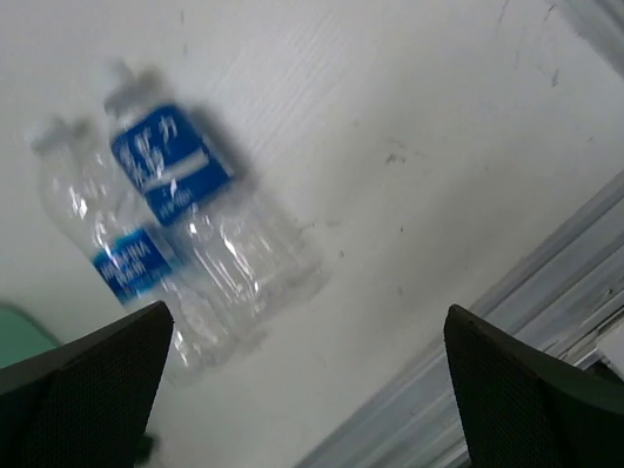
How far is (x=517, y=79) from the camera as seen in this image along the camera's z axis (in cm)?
33.1

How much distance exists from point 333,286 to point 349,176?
0.091 metres

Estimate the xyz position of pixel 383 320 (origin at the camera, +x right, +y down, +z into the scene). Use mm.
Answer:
(60, 72, 381)

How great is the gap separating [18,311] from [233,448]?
0.780ft

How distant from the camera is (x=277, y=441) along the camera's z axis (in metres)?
0.418

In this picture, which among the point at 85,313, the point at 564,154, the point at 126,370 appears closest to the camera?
the point at 126,370

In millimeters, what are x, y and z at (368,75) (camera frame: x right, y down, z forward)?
(42, -116, 345)

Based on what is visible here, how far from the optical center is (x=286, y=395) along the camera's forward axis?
0.407m

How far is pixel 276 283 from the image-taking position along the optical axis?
0.387m

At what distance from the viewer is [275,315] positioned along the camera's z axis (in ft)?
1.289

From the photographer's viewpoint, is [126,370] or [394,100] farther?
[394,100]

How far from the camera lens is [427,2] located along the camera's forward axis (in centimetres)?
33.0

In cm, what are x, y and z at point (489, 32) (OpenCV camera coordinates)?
(12.6, -14.2, 32.8)

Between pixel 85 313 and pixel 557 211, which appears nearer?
pixel 557 211

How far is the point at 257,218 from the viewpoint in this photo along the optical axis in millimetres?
378

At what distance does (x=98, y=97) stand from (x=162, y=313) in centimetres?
29.5

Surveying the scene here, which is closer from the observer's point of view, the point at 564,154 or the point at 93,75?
the point at 564,154

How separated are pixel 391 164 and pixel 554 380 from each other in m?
0.284

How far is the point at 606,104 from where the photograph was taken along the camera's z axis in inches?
12.89

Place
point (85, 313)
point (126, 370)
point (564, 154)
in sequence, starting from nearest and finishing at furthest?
point (126, 370) → point (564, 154) → point (85, 313)

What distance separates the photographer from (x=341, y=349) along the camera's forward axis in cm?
39.1

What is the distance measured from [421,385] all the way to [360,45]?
10.97 inches

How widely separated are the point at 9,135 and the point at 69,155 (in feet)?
0.180
